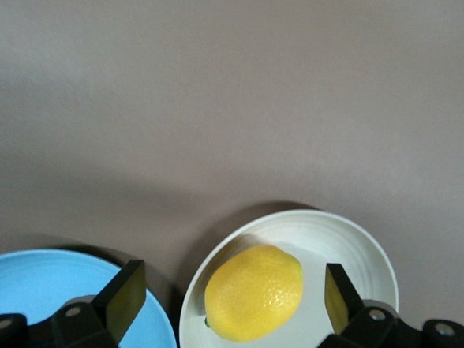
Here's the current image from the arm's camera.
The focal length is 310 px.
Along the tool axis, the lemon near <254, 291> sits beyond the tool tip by 47 millimetres.
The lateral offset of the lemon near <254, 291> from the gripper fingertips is 10 millimetres to the right.
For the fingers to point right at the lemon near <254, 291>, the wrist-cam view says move down.
